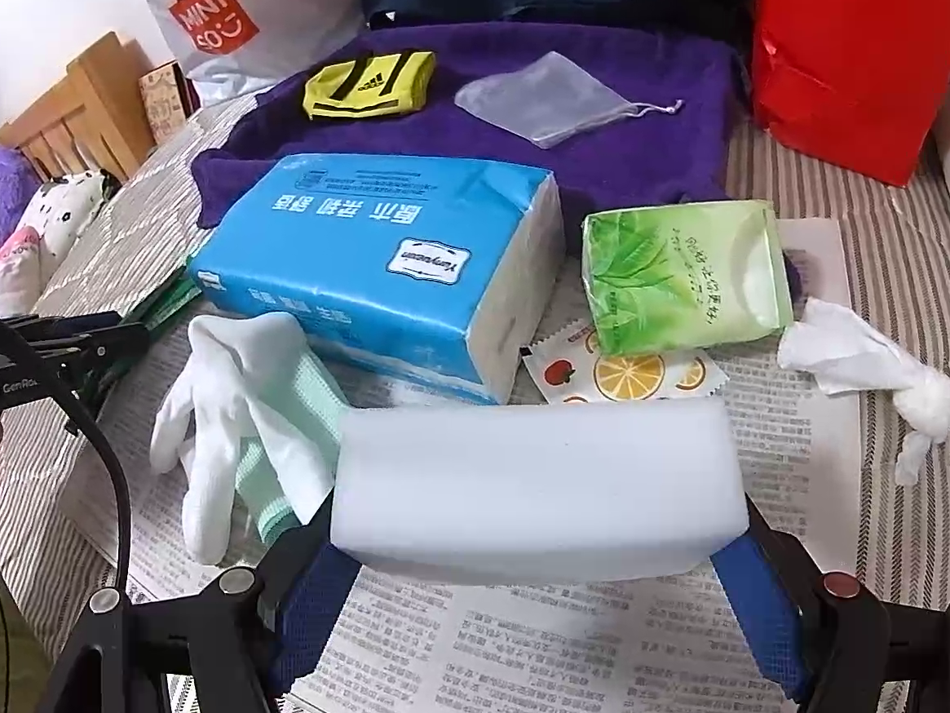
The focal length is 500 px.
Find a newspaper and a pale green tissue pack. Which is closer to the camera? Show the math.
Newspaper: at (626, 704), depth: about 12.6 cm
Pale green tissue pack: at (672, 276), depth: about 17.7 cm
Comparison: 12.6 < 17.7
Closer: newspaper
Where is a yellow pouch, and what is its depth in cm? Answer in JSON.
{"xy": [377, 85], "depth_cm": 33.7}
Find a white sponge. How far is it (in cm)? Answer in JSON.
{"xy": [554, 493], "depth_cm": 9.2}
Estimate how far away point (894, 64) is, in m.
0.189
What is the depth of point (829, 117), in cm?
23.7
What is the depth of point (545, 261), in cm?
20.7
